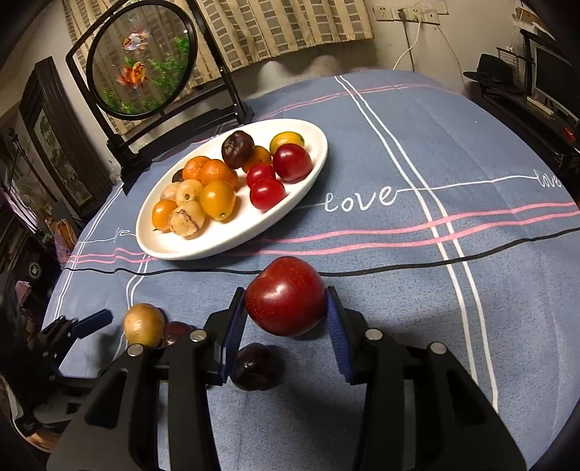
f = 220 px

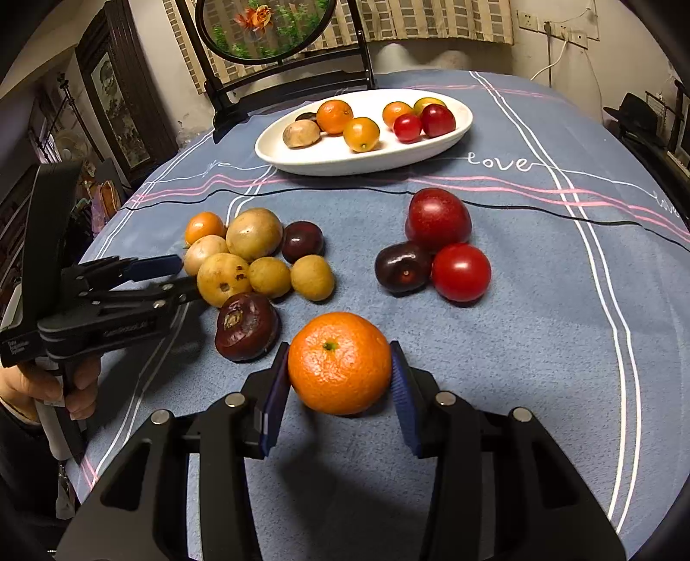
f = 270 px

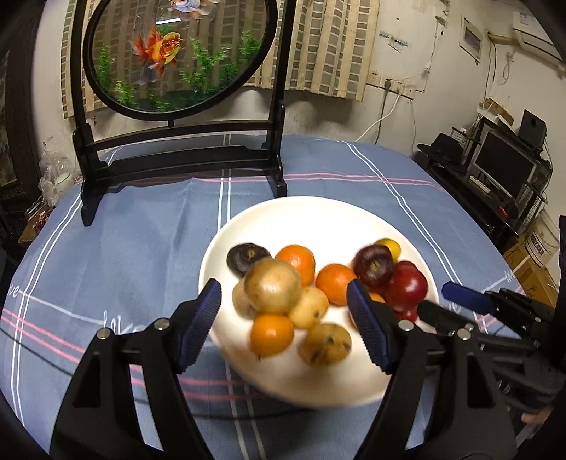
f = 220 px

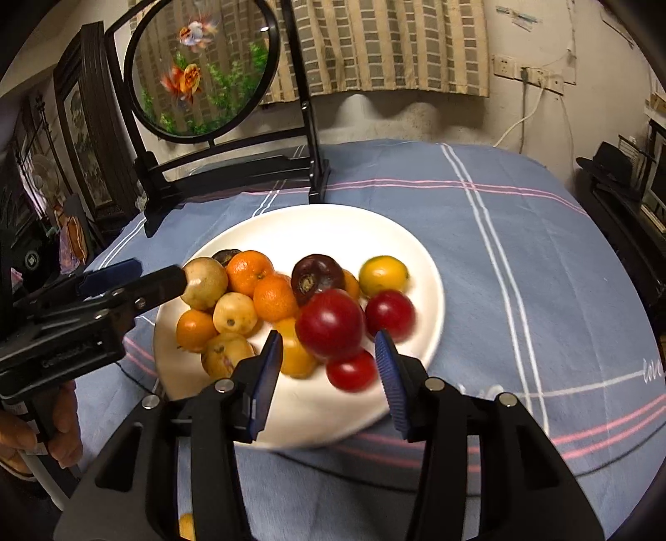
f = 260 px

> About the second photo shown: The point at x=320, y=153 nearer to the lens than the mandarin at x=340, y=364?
No
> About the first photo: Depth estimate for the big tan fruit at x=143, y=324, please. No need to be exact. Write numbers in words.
One hundred fifty millimetres
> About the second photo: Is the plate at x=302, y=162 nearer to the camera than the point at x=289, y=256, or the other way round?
The point at x=289, y=256
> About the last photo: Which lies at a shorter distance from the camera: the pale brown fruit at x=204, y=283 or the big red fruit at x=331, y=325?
The big red fruit
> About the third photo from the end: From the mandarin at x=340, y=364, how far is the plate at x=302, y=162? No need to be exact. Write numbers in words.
One hundred seventy-two millimetres
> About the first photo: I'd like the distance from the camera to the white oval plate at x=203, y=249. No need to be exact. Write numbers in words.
One hundred sixty-three millimetres
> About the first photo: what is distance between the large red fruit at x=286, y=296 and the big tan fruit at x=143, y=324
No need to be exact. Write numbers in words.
One hundred thirty-seven millimetres
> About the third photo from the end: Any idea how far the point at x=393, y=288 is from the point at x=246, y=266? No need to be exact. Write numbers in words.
Ninety-four millimetres
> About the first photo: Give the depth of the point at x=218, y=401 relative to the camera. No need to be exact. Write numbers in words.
One hundred seventeen millimetres
